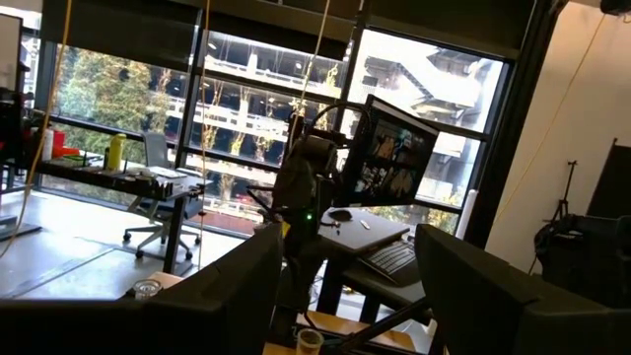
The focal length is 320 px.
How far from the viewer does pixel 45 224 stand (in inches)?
103.32

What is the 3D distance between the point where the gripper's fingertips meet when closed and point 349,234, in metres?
1.109

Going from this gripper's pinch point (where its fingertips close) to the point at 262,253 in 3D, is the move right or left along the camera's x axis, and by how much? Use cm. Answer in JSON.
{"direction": "left", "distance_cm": 2.4}

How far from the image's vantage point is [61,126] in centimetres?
318.6

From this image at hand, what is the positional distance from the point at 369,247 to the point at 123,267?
202.0cm

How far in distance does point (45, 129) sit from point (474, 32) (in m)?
3.473

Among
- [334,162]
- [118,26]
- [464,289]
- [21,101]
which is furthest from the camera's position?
[118,26]

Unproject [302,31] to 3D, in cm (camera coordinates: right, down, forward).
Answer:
(-15.8, -145.0, 308.4)

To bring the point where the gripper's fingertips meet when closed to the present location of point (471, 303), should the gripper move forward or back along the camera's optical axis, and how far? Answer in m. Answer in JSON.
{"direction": "back", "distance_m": 0.036}

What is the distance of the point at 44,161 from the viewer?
185.7cm

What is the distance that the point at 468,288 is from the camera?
2.95 inches

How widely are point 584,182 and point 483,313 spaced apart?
3.987m

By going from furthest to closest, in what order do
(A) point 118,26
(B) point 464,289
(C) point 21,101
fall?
(A) point 118,26
(C) point 21,101
(B) point 464,289

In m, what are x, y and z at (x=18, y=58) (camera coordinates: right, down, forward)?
(-2.550, -1.036, 2.691)

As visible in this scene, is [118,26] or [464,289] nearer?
[464,289]

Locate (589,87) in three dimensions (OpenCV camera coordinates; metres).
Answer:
(2.565, -0.886, 2.996)

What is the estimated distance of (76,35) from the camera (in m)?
3.064

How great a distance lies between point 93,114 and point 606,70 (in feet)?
16.426

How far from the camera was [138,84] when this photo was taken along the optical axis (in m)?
3.170

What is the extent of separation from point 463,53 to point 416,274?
2847 millimetres

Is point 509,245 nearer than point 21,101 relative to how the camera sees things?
No

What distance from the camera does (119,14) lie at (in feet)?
9.982

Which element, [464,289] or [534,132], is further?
[534,132]

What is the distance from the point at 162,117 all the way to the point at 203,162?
73.4 cm

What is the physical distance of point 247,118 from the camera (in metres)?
3.259

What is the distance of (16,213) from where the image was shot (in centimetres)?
252.0

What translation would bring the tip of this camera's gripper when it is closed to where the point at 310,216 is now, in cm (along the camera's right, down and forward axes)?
(-2.4, 4.0, 42.1)
